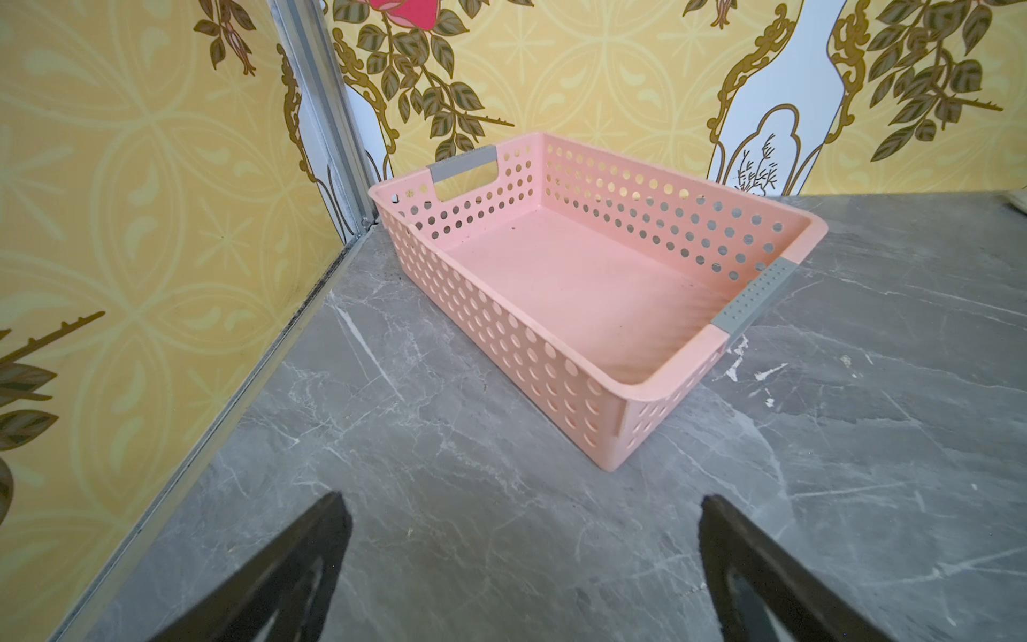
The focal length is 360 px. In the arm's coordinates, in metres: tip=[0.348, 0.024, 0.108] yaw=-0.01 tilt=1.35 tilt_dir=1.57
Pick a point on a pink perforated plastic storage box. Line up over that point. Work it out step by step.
Pink perforated plastic storage box: pixel (597, 264)
Where the gripper would land: (528, 622)
Offset right in the picture ≈ 0.076 m
Offset up in the picture ≈ 0.266 m
Picture right, in the arm's axes = (cos(yaw), sin(yaw)) = (cos(-0.01), sin(-0.01)) = (1.000, -0.010)
Picture up, in the arm's axes = (-sin(yaw), cos(yaw)) = (0.010, 1.000)
Move = offset right × picture right + offset up × picture up = 0.076 × (1.000, -0.010) + 0.266 × (0.010, 1.000) = (0.079, 0.265) m
New position = tip + move = (0.348, 0.024) + (0.079, 0.265) = (0.427, 0.289) m
Length of the move = √(0.079² + 0.265²) = 0.277 m
Lined up to begin with (within 0.02 m)? 0.277 ≥ 0.02, so no
